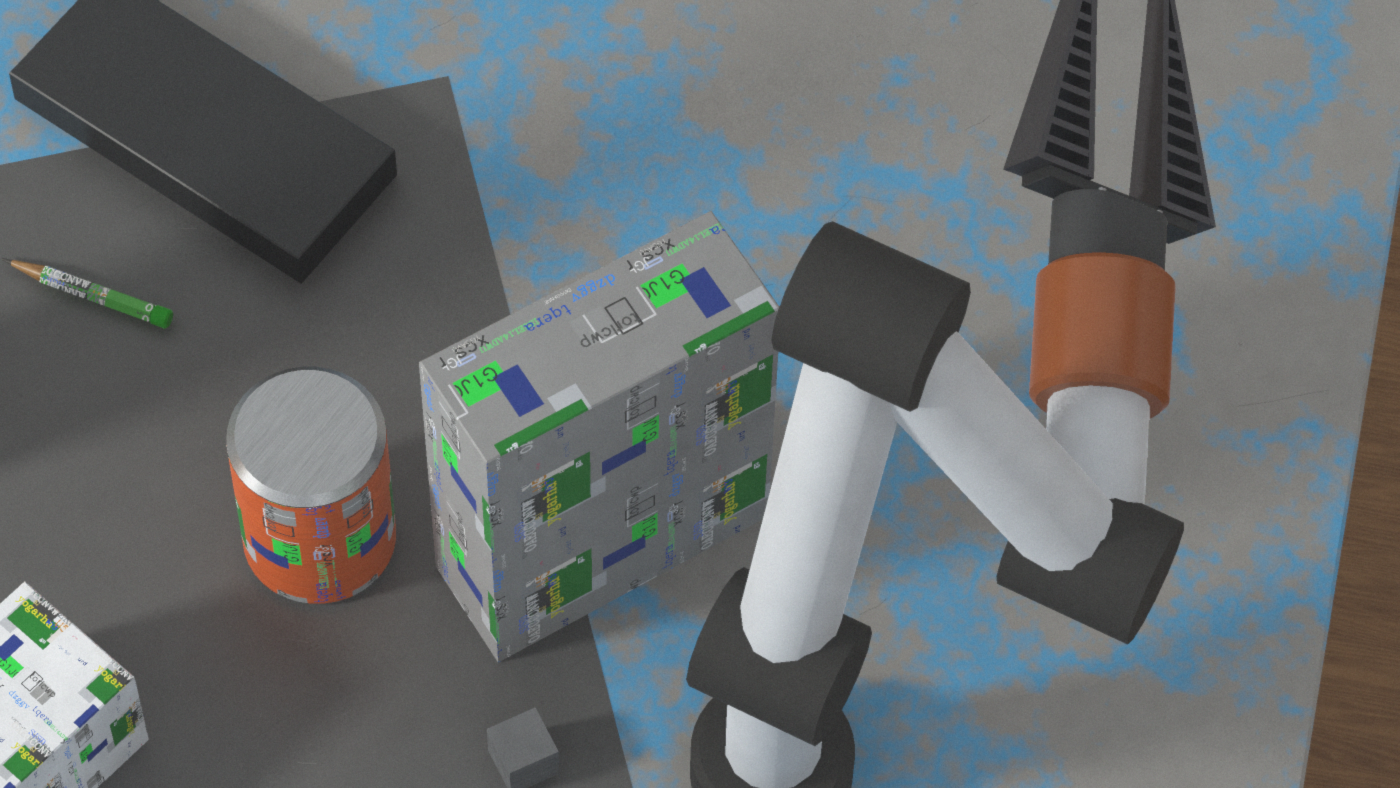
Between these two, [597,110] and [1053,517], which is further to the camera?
[597,110]

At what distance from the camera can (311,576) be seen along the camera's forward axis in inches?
83.84

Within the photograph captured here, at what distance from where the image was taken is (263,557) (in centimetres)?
213.1

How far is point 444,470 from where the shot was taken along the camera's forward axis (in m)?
2.05

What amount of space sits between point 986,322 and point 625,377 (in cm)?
30.9

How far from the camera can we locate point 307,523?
2.08 meters

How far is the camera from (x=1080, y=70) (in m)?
2.02

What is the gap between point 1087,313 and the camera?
1977 mm

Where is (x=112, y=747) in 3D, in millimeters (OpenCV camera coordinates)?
(-274, 165, 2096)

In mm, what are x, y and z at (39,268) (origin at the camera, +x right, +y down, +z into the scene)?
(-328, -62, 2237)

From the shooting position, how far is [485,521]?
6.640ft

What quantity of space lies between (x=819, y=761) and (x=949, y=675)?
9.5cm

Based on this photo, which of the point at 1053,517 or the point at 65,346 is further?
the point at 65,346

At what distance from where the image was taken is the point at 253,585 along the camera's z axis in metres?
2.17

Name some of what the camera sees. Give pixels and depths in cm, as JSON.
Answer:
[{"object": "block", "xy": [523, 750], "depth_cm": 209.8}, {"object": "pencil", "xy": [96, 293], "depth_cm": 223.0}]

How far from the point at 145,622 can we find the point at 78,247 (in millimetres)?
213

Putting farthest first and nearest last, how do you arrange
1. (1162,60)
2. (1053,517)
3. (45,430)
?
(45,430) > (1162,60) > (1053,517)

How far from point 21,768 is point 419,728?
0.20 m
